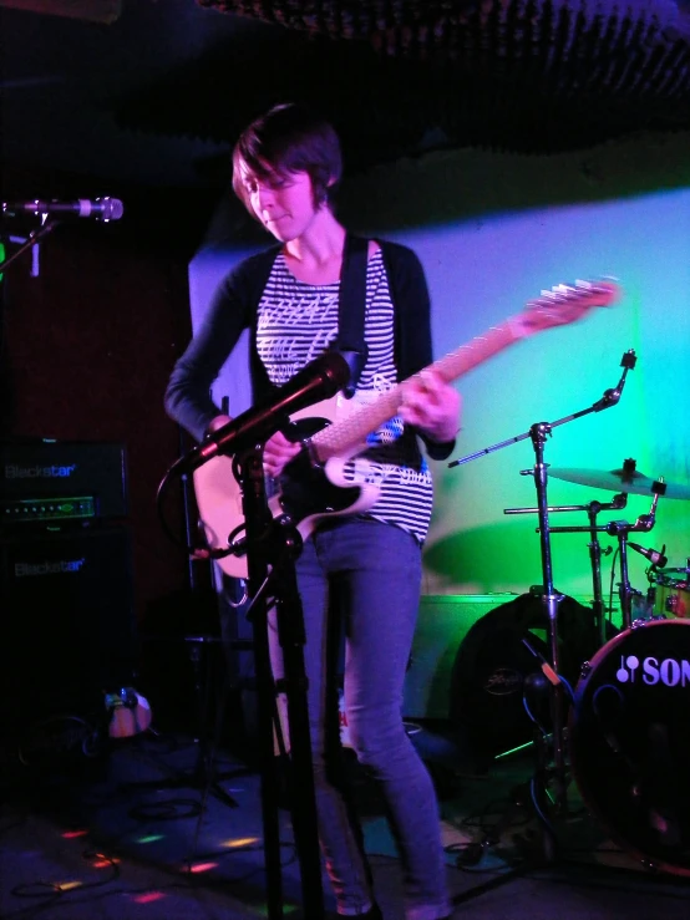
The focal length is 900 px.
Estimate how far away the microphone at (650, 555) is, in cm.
312.5
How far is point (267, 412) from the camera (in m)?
1.50
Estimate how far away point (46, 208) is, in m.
2.45
